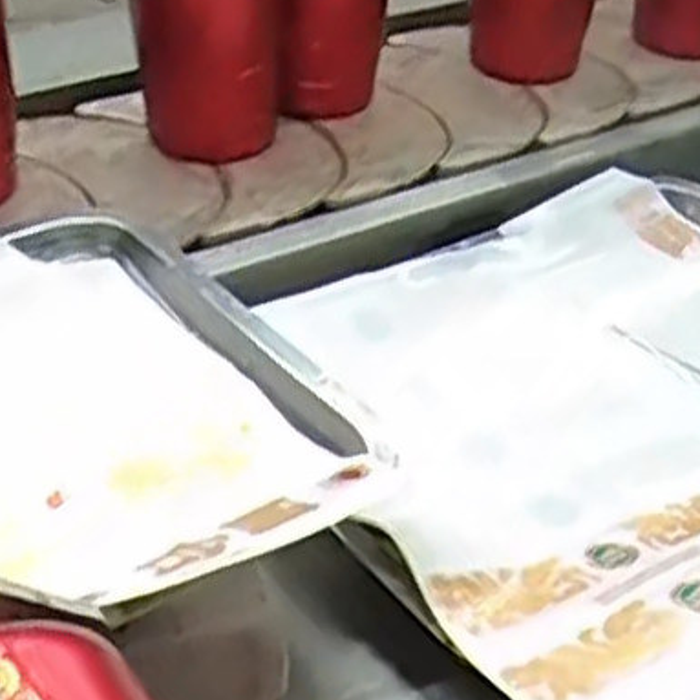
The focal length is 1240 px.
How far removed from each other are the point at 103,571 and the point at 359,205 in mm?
326

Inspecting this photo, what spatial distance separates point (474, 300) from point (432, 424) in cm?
11.3

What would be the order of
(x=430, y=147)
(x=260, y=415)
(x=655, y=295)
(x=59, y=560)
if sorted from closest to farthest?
(x=59, y=560), (x=260, y=415), (x=655, y=295), (x=430, y=147)

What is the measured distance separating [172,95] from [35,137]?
0.101m

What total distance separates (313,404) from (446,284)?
189mm

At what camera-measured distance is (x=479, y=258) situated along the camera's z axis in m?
0.667

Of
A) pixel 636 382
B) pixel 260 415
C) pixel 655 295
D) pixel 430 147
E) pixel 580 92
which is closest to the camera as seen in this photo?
pixel 260 415

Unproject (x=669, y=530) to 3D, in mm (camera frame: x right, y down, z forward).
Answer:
(131, 74, 498)

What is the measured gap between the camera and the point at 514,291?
662mm

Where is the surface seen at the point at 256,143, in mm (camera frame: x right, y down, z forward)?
(-56, -125, 756)

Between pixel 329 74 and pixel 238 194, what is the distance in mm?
124

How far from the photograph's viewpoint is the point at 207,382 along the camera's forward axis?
50.9cm

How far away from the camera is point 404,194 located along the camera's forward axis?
28.11 inches

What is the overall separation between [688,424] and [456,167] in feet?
0.776

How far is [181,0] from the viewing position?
693 millimetres

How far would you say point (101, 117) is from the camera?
777mm

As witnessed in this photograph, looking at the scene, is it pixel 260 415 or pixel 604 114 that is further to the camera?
pixel 604 114

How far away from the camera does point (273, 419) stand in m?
0.485

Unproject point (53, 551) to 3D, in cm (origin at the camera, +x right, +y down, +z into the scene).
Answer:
(-10.3, 7.0, 43.9)

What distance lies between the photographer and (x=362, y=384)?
0.587 meters

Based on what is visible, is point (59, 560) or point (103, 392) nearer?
point (59, 560)

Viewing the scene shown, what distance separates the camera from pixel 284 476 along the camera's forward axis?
0.458 metres

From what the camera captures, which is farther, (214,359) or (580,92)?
(580,92)
